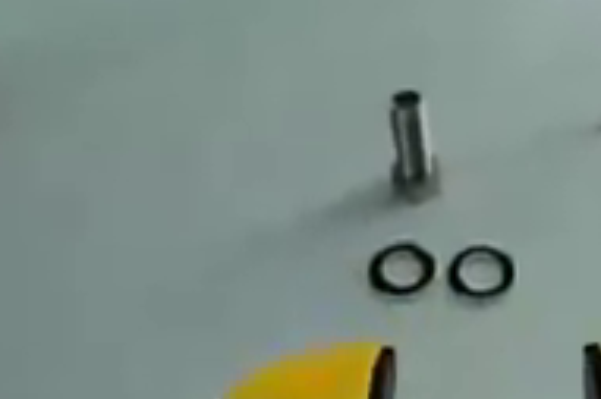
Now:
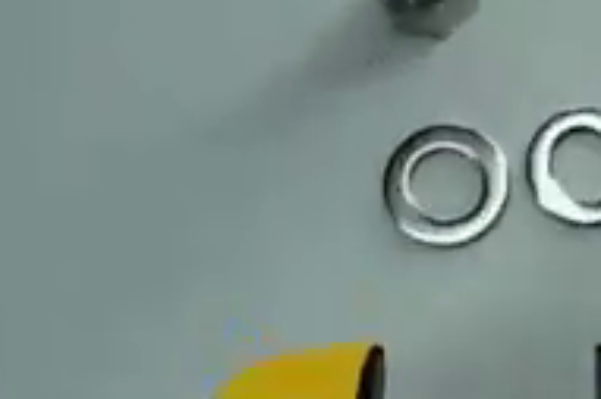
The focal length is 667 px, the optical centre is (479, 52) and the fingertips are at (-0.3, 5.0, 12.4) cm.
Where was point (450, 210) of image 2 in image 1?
[401, 285]
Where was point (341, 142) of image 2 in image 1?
[341, 249]
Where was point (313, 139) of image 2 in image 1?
[321, 248]
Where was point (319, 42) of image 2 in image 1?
[343, 197]
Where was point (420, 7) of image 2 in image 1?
[411, 183]
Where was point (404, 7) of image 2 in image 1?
[403, 183]
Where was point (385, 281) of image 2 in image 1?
[356, 320]
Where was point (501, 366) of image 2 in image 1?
[429, 375]
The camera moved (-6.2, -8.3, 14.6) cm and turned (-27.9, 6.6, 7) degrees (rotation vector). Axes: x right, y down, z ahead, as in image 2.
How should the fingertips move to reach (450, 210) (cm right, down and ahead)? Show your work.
Same point in image 1: (401, 285)
Lens distortion: small
With the camera's turn undone = (401, 285) rotated by (27.9, -6.6, -7) degrees = (335, -36)
Shift in y = -36 − 210 = -246 px
Pixels from centre = -36 − 52 = -88 px
Depth = (focal length × move down − pixels from centre × move ahead) / shift = (667 × (-8.3) − (-88) × 14.6) / (-246) = (-5536.1 − (-1284.8)) / (-246) = -4251.3 / (-246) = 17.3 cm
Right of the camera = (x − centre x) × depth / focal length = (450 − 479) × 17.3 / 667 = -0.8 cm
Down from the camera = (y − centre y) × depth / focal length = (210 − 52) × 17.3 / 667 = 4.1 cm
From the fingertips = (right, down, depth) − fingertips = (-0.8, 4.1, 17.3) − (-0.3, 5.0, 12.4) = (-0.5, -0.9, 4.9) cm
Would closing now pinch that exact spot? no
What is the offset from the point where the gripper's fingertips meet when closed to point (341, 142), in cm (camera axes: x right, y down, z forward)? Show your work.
Same point in image 1: (341, 249)
Lens distortion: small
With the camera's turn undone = (341, 249) rotated by (27.9, -6.6, -7) degrees = (268, -61)
Shift in y = -61 − 142 = -203 px
Pixels from centre = -61 − 52 = -113 px
Depth = (focal length × move down − pixels from centre × move ahead) / shift = (667 × (-8.3) − (-113) × 14.6) / (-203) = (-5536.1 − (-1649.8)) / (-203) = -3886.3 / (-203) = 19.1 cm
Right of the camera = (x − centre x) × depth / focal length = (341 − 479) × 19.1 / 667 = -4.0 cm
Down from the camera = (y − centre y) × depth / focal length = (142 − 52) × 19.1 / 667 = 2.6 cm
From the fingertips = (right, down, depth) − fingertips = (-4.0, 2.6, 19.1) − (-0.3, 5.0, 12.4) = (-3.7, -2.4, 6.7) cm
Would closing now pinch that exact spot? no
